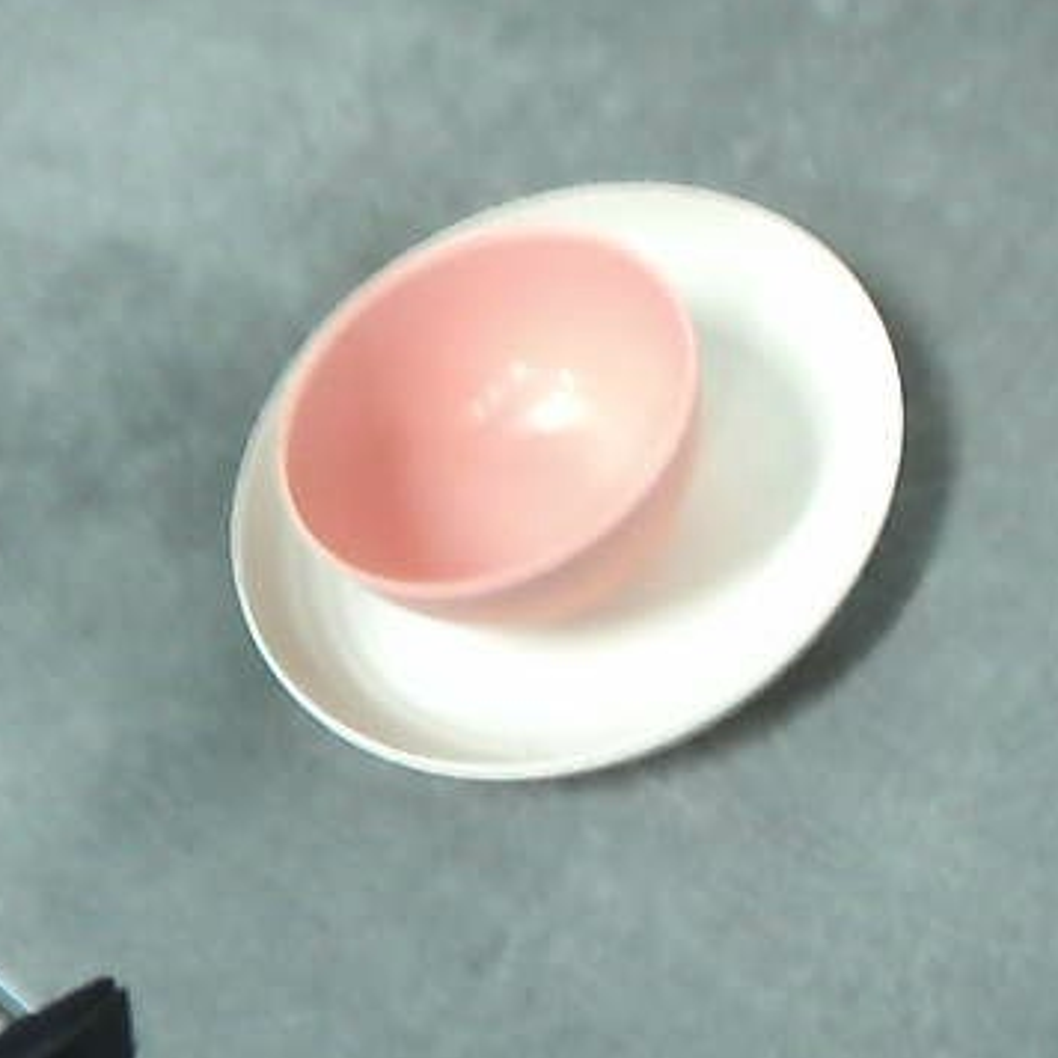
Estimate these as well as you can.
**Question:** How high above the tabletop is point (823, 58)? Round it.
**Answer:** 0 centimeters

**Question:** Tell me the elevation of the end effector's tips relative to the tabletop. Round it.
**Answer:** 20 centimeters

